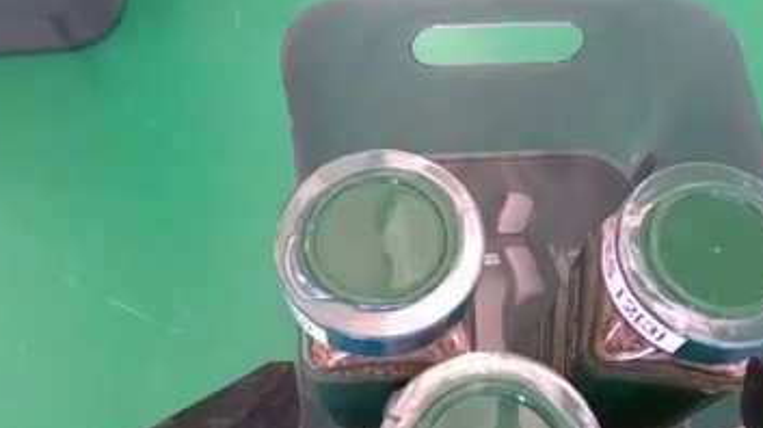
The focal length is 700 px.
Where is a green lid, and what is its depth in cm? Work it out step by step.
Location: (379, 234)
Edge pixels: (303, 238), (457, 238)
Apparent size = 457 - 303 = 154 px
Actual size ~ 3.3 cm
Distance = focal length * actual size / apparent size = 700 * 3.3 / 154 = 15.0 cm
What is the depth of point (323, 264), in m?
0.146
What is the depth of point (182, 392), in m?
0.246
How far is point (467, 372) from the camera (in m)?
0.139
